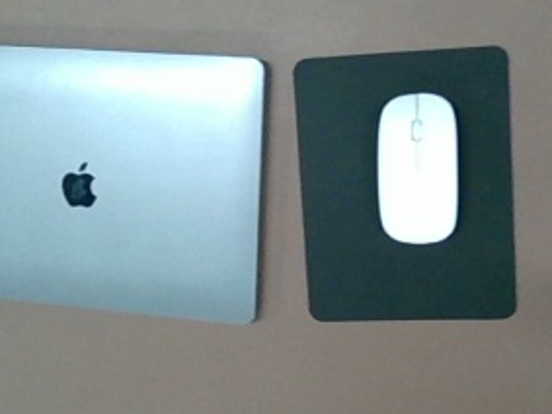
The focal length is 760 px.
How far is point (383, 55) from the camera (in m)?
0.58
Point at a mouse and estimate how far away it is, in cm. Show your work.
Pixel: (418, 133)
Edge pixels: (417, 92), (417, 243)
Apparent span = 243 - 92 = 151 px
Real span ≈ 11.3 cm
Depth = focal length · real span / apparent span = 760 · 11.3 / 151 = 56.9 cm
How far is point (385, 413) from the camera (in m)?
0.61
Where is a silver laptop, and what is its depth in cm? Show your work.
Pixel: (88, 178)
Edge pixels: (76, 305), (88, 52)
Apparent span = √((88 - 76)² + (305 - 52)²) = 253 px
Real span ≈ 21.0 cm
Depth = focal length · real span / apparent span = 760 · 21.0 / 253 = 63.1 cm
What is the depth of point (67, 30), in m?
0.61
